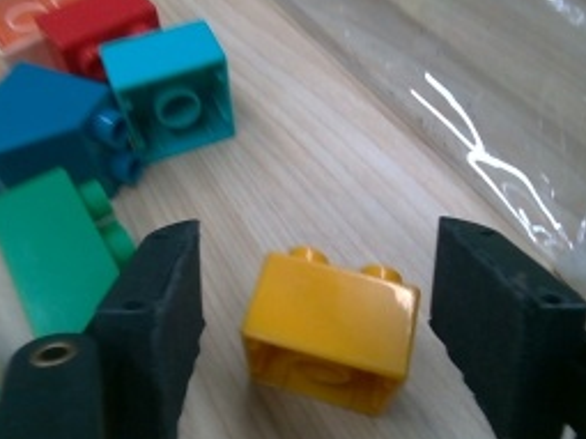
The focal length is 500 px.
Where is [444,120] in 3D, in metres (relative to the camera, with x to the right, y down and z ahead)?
(0.050, -0.033, 0.167)

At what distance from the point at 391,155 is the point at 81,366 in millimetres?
121

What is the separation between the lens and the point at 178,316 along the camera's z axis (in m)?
0.07

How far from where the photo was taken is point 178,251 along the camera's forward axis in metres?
0.08

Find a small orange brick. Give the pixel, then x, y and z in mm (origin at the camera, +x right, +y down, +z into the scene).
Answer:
(332, 318), at (7, 19, 95)

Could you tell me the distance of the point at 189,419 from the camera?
115 millimetres

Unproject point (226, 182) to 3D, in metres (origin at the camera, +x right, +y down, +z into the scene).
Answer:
(-0.020, -0.011, 0.152)

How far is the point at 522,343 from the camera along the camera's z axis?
67 millimetres

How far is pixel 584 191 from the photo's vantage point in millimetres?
152

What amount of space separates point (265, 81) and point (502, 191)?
0.283 feet

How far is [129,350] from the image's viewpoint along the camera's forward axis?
6.4 centimetres

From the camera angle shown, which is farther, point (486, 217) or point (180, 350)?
point (486, 217)

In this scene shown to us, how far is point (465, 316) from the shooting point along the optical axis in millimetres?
83

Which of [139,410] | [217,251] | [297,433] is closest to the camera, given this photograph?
[139,410]

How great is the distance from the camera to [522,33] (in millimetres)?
192

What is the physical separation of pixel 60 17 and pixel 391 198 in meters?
0.11

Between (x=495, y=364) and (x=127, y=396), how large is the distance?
5.2 centimetres

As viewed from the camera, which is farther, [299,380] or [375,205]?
[375,205]
